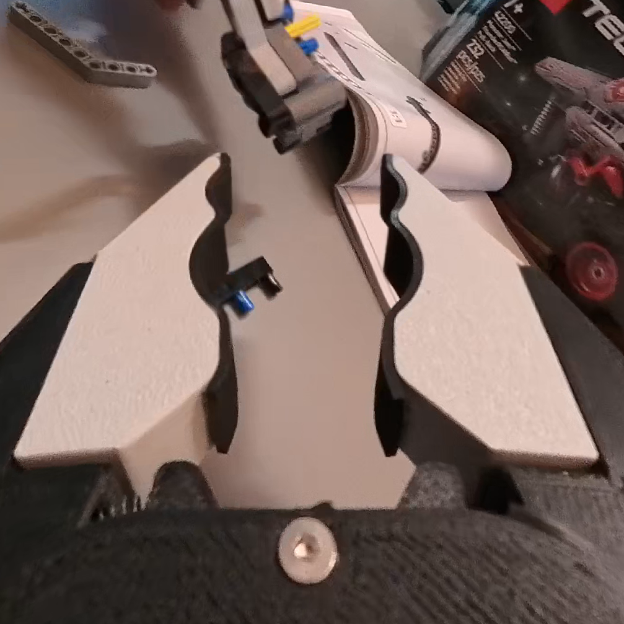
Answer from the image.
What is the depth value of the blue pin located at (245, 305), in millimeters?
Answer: About 191 mm from the camera.
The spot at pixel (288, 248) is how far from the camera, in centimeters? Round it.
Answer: The spot at pixel (288, 248) sits about 22 cm away.
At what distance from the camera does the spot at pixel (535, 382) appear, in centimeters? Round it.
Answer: It's roughly 7 cm from the lens.
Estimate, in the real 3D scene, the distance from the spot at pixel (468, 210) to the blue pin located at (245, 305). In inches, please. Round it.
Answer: Roughly 7 in in a straight line.
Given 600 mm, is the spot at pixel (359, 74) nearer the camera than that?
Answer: yes
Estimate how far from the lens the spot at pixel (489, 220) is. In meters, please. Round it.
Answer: That's 0.31 m.
